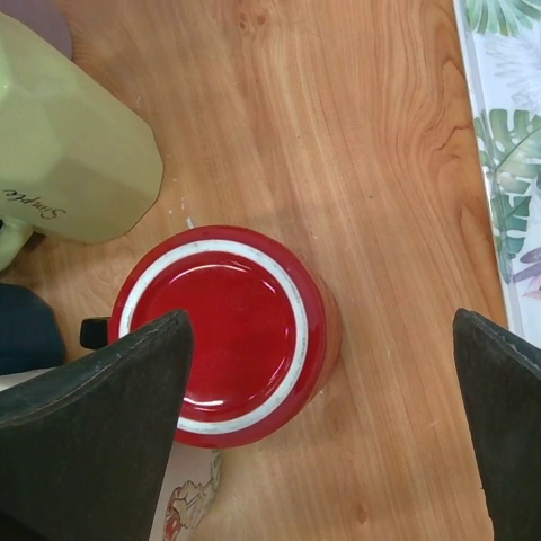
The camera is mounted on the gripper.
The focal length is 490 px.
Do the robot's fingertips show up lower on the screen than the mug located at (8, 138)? Yes.
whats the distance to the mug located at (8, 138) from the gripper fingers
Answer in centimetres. Close to 12.8 centimeters.
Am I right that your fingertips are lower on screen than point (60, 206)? Yes.
